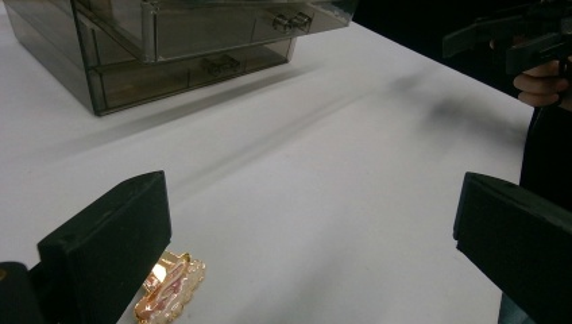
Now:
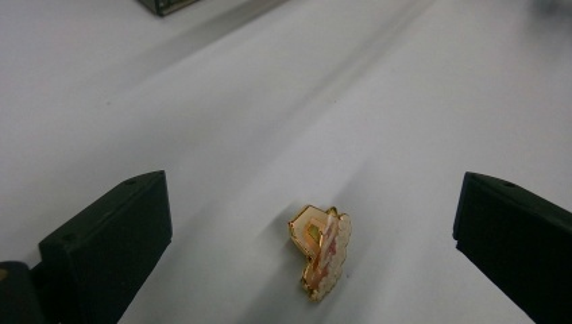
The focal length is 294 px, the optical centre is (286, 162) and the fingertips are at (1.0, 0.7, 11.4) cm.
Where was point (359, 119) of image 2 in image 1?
[244, 190]
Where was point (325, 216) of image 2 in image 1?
[176, 260]
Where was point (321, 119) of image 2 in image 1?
[208, 189]
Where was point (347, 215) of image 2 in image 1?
[198, 261]
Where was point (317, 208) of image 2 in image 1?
[169, 253]
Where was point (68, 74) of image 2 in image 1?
[5, 151]
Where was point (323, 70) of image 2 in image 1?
[221, 155]
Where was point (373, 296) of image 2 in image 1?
out of view
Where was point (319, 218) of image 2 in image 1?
[168, 260]
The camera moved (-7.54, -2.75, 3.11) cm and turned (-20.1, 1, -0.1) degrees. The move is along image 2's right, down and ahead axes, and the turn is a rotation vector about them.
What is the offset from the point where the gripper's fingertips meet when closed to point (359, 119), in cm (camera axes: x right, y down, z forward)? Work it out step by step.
Match in image 1: (244, 190)
Lens distortion: small
Without the rotation = (244, 190) rotated by (20.1, -1, 0.1) degrees = (237, 85)
Disparity in x = 237 - 359 = -122 px
Pixels from centre = 237 - 286 = -49 px
Depth = (focal length * move right - pixels from centre * move ahead) / disparity = (294 * (-7.54) - (-49) * 3.11) / (-122) = (-2216.76 - (-152.39)) / (-122) = -2064.37 / (-122) = 16.9 cm
Right of the camera = (x - centre x) * depth / focal length = (359 - 286) * 16.9 / 294 = 4.2 cm
Down from the camera = (y - centre y) * depth / focal length = (119 - 162) * 16.9 / 294 = -2.5 cm
From the fingertips = (right, down, depth) - fingertips = (4.2, -2.5, 16.9) - (1.0, 0.7, 11.4) = (3.2, -3.2, 5.5) cm
Between the fingers? no
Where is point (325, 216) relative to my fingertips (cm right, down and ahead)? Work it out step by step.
Match in image 1: (176, 260)
Lens distortion: small
Without the rotation = (176, 260) rotated by (20.1, -1, 0.1) degrees = (176, 154)
Disparity in x = 176 - 325 = -149 px
Pixels from centre = 176 - 286 = -110 px
Depth = (focal length * move right - pixels from centre * move ahead) / disparity = (294 * (-7.54) - (-110) * 3.11) / (-149) = (-2216.76 - (-342.1)) / (-149) = -1874.66 / (-149) = 12.6 cm
Right of the camera = (x - centre x) * depth / focal length = (325 - 286) * 12.6 / 294 = 1.7 cm
Down from the camera = (y - centre y) * depth / focal length = (216 - 162) * 12.6 / 294 = 2.3 cm
From the fingertips = (right, down, depth) - fingertips = (1.7, 2.3, 12.6) - (1.0, 0.7, 11.4) = (0.7, 1.6, 1.2) cm
Between the fingers? no
